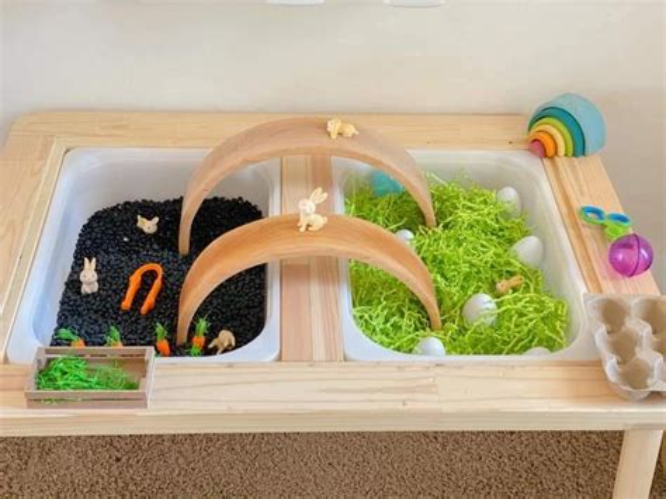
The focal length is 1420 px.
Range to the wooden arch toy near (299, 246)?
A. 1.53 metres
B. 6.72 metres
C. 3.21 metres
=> A
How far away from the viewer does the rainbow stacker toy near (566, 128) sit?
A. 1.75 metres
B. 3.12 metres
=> A
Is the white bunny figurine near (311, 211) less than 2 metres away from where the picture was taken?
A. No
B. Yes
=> B
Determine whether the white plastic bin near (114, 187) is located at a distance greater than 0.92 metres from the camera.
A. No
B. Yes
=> B
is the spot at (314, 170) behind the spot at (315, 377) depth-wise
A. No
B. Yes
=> B
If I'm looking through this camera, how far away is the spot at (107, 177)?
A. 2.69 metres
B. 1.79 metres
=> B
